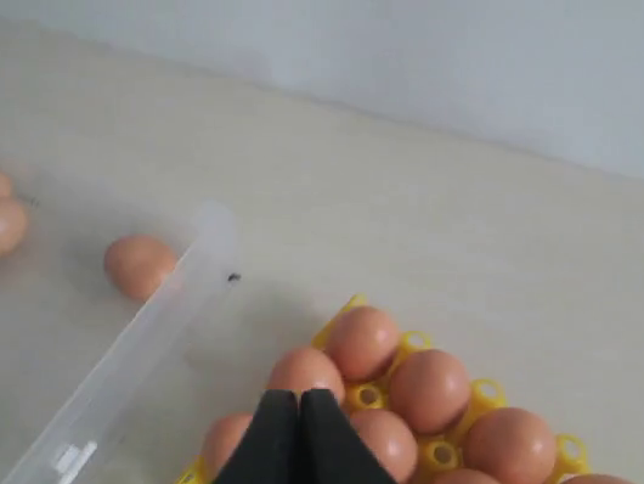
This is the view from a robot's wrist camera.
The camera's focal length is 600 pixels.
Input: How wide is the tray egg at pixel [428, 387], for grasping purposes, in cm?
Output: 4.0 cm
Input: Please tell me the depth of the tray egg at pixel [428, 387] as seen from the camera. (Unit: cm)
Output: 30.9 cm
